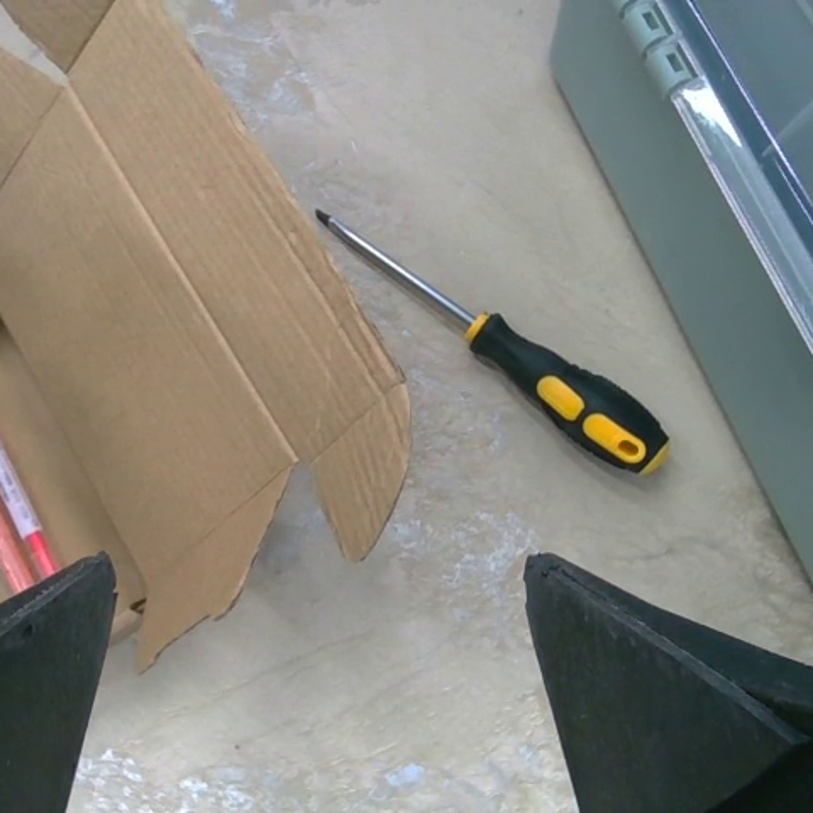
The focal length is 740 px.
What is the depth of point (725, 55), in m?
0.26
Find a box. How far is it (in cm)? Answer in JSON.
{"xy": [139, 304], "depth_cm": 26.3}
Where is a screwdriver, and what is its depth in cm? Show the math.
Position in the image: (593, 410)
Opposite edges: (317, 211), (662, 462)
Apparent size = sqrt((662 - 317)^2 + (462 - 211)^2) = 427 px
True size ≈ 20.3 cm
Distance = focal length * true size / apparent size = 740 * 20.3 / 427 = 35.2 cm
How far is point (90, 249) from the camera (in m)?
0.27
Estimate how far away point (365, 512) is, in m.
0.21
